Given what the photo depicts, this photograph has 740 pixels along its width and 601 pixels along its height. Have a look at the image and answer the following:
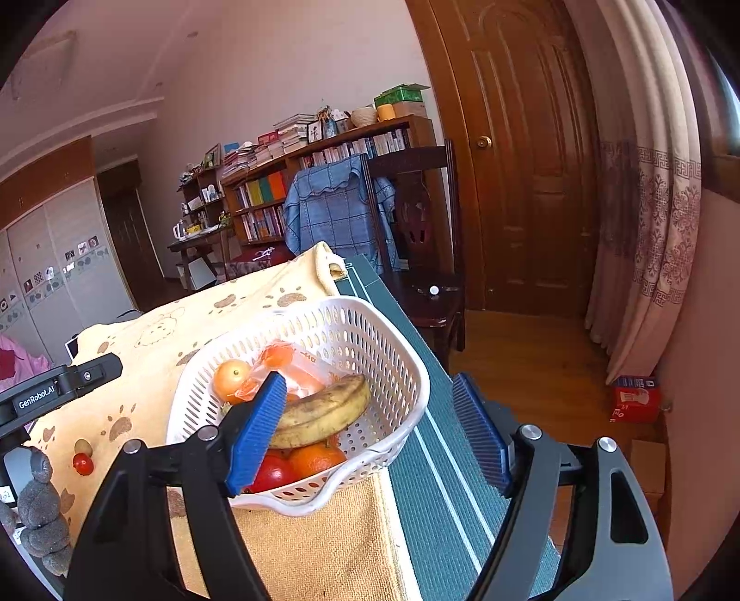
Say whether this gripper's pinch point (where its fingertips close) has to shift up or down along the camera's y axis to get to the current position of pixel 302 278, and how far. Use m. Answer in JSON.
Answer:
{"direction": "up", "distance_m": 0.077}

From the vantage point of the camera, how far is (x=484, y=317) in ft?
4.842

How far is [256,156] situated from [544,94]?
1700 mm

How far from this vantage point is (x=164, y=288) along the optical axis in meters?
3.740

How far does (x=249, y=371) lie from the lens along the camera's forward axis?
0.665 feet

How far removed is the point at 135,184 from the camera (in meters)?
3.624

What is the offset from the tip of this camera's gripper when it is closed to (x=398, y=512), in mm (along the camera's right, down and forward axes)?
(19, 94, 13)

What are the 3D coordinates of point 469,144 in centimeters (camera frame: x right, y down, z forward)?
(49.5, -77.1, 116.0)

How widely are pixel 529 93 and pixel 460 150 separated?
0.484 meters

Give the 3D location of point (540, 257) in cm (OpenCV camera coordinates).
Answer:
(87.8, -23.2, 123.6)

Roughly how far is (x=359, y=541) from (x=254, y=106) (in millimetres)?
2414

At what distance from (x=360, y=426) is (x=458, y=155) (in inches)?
54.54

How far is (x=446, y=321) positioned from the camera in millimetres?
853

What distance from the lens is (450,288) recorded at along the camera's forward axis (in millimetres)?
1024

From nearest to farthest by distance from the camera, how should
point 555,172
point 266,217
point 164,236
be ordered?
1. point 555,172
2. point 266,217
3. point 164,236

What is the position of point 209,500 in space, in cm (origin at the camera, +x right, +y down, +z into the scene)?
(-3.7, 4.6, 4.7)

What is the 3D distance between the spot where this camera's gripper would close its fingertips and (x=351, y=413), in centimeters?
5.4

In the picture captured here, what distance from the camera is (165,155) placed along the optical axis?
271.3cm

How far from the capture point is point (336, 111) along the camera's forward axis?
1236 mm

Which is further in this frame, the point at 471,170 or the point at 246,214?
the point at 246,214

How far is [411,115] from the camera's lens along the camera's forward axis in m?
1.032

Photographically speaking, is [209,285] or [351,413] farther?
[209,285]

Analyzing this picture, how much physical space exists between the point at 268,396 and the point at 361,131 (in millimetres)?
1396

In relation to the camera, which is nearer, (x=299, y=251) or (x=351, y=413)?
(x=351, y=413)

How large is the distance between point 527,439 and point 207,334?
16.10 inches

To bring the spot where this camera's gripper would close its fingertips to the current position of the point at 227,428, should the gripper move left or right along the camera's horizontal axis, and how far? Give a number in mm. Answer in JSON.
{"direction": "left", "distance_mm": 45}

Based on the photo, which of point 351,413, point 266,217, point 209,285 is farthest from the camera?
point 209,285
